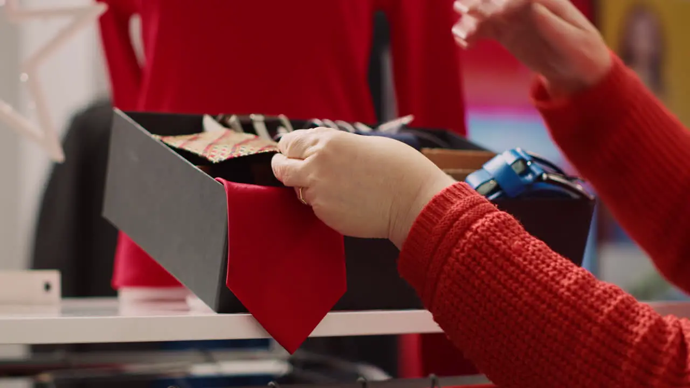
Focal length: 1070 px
**Question:** Tell which is farther away: point (180, 27) or the ribbed sweater cuff at (428, 236). Tell me briefly.
**Answer:** I think point (180, 27).

**Question:** Tell which is farther away: point (235, 318) or point (529, 36). Tell me briefly.
**Answer:** I think point (529, 36).

**Question:** Find the depth of point (451, 163). Use inches. Tell me briefly.
**Answer:** I'd say 36.4 inches.

**Question:** I want to know how far point (451, 163) is from the ribbed sweater cuff at (428, 236). Use inches. Tell me briefly.
**Answer:** About 7.3 inches, straight-line.

**Question:** I need the actual distance from point (235, 318) to point (529, 36), not the on-screen one. Use inches. Tell me briefly.
**Answer:** Somewhere around 17.4 inches.

